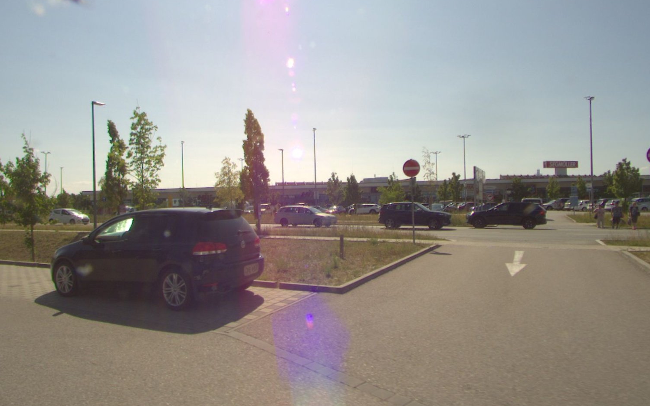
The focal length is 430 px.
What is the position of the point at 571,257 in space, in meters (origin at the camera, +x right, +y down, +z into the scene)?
(6.63, 1.43, 11.97)

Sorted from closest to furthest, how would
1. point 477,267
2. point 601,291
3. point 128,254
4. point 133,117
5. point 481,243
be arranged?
point 128,254, point 601,291, point 477,267, point 133,117, point 481,243

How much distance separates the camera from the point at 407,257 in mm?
11257

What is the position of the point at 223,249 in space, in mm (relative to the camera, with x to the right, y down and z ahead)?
(-1550, 676, 6372)

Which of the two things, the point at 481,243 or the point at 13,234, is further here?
the point at 13,234

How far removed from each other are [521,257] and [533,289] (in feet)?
15.1

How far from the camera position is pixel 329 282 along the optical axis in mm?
8383

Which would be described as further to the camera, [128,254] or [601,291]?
[601,291]

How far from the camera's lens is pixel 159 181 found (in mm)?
15314

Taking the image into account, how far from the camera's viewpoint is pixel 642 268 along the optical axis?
33.1ft

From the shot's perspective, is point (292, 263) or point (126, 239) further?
point (292, 263)

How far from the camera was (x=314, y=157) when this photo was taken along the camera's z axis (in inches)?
2043

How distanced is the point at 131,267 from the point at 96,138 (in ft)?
65.5

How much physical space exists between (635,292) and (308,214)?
23317 millimetres

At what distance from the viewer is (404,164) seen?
15.5m

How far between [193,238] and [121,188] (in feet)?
80.5

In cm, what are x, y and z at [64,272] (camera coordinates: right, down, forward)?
(-459, 117, 720)

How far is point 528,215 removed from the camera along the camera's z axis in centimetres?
2656

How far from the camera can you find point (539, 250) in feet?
44.9

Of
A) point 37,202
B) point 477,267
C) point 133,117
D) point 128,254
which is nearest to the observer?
point 128,254

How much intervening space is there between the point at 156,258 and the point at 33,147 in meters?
16.8

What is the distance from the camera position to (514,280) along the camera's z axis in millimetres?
8528

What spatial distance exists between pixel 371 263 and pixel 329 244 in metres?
4.85
